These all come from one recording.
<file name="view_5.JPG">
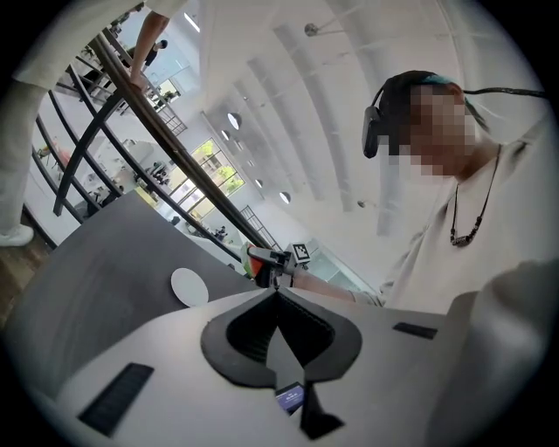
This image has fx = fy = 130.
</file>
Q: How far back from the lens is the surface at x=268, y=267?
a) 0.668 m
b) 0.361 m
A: b)
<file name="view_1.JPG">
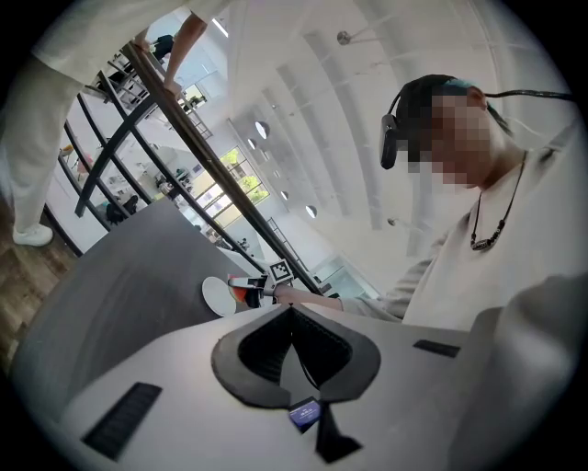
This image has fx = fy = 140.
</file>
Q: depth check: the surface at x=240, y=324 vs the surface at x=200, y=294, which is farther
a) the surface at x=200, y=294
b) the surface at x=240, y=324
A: a)
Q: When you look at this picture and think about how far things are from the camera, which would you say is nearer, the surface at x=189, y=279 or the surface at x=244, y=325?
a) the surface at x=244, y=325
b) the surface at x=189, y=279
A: a)
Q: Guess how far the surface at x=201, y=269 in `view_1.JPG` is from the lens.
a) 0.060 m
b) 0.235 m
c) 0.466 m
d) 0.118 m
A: c)
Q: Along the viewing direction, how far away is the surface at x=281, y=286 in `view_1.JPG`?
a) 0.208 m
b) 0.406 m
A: b)
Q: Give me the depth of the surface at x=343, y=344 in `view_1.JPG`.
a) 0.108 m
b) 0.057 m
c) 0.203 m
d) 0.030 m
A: b)
